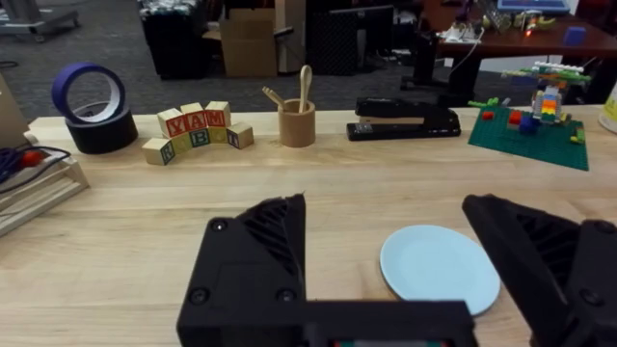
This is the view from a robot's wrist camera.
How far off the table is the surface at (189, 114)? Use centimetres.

about 5.8 cm

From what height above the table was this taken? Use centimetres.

about 29.6 cm

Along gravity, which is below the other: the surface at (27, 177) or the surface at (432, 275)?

the surface at (432, 275)

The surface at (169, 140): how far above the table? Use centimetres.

about 2.9 cm

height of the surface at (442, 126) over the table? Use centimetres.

about 1.8 cm

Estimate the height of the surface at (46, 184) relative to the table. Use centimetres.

about 2.4 cm

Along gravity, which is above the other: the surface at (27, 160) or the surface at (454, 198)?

the surface at (27, 160)

